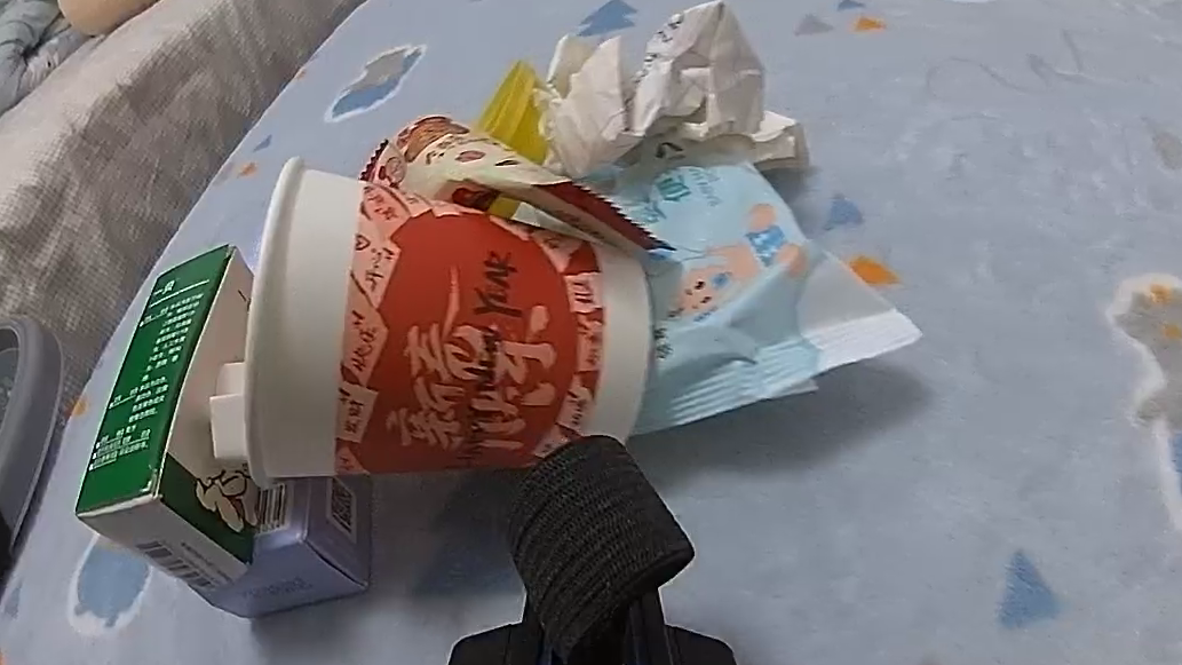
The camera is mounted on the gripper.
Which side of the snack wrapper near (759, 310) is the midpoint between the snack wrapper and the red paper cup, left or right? left
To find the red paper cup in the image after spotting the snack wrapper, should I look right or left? left
